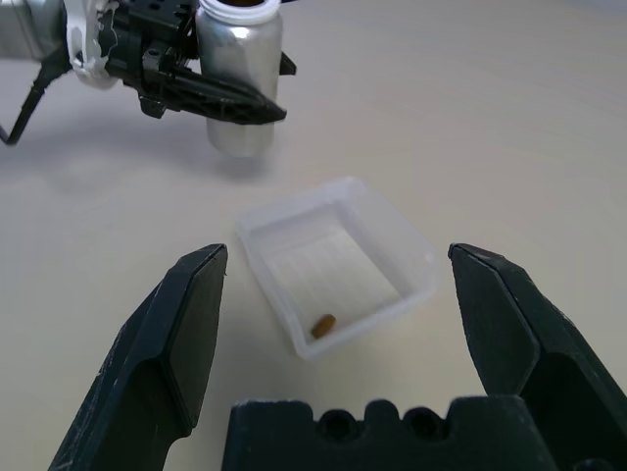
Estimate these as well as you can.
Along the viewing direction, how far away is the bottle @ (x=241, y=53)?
about 23.4 centimeters
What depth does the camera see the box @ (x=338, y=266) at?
about 28.5 centimeters
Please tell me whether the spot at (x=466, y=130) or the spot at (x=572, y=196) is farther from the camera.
the spot at (x=466, y=130)
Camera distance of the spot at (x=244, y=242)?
about 29.3 centimeters
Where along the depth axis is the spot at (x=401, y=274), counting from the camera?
about 27.6 centimeters
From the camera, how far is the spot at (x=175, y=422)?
about 8.7 centimeters
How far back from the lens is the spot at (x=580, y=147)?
about 40.0 centimeters
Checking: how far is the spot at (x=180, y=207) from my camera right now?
about 33.0 centimeters
